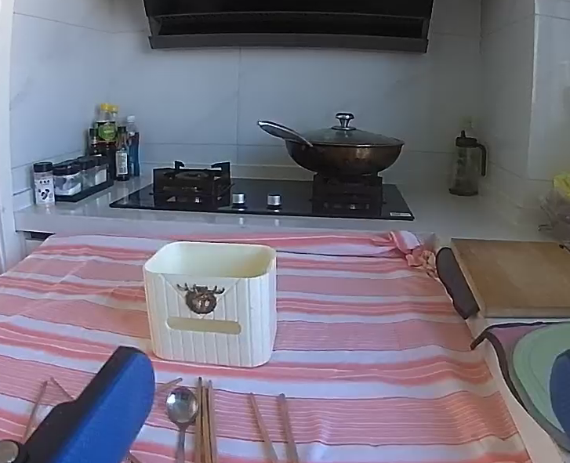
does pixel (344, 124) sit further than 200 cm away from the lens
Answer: No
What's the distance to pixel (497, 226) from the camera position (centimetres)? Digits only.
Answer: 104
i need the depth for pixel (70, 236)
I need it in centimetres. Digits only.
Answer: 107
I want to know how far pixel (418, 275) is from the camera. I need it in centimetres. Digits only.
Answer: 89
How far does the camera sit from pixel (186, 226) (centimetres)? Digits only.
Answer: 104
